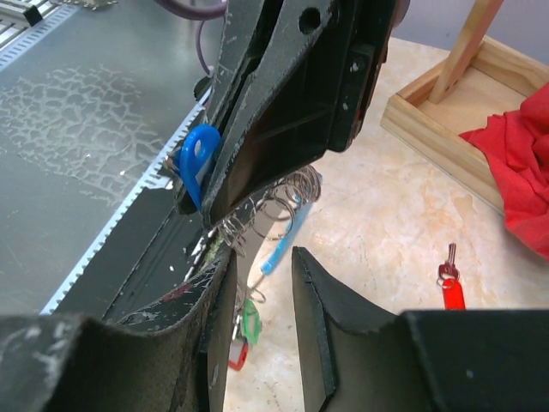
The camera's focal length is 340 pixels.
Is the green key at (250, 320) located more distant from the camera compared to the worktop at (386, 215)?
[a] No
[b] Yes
a
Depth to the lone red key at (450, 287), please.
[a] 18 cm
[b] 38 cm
b
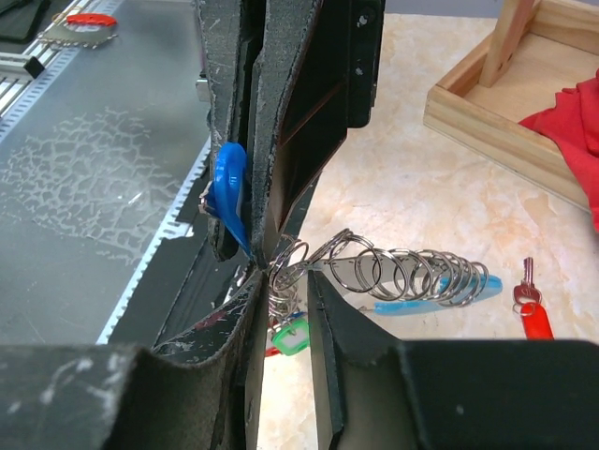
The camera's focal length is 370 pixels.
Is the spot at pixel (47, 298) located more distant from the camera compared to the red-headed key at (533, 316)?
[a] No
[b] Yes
b
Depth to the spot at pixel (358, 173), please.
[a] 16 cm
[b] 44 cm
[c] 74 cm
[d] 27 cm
b
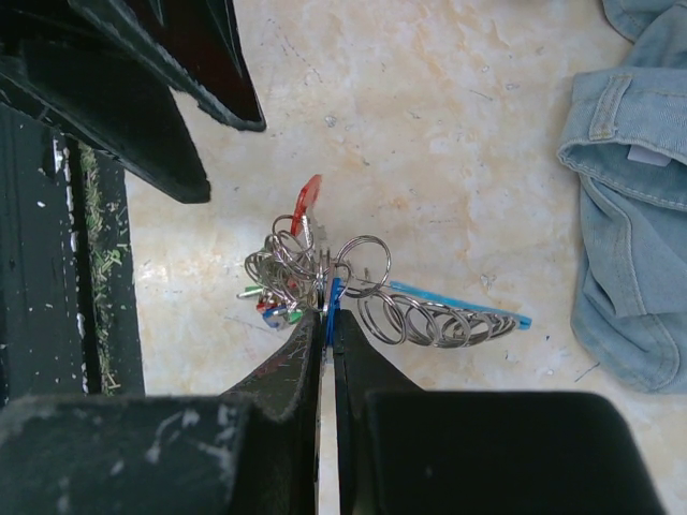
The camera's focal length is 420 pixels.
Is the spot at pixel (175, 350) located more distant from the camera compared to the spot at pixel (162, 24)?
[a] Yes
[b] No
a
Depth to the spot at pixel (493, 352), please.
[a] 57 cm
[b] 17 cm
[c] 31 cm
c
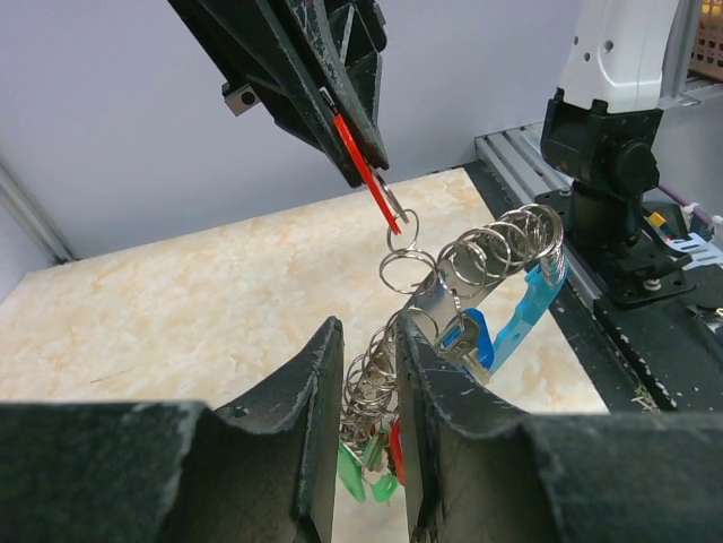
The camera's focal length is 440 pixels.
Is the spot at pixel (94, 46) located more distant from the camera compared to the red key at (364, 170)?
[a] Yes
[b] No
a
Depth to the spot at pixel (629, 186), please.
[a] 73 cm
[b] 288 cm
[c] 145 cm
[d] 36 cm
d
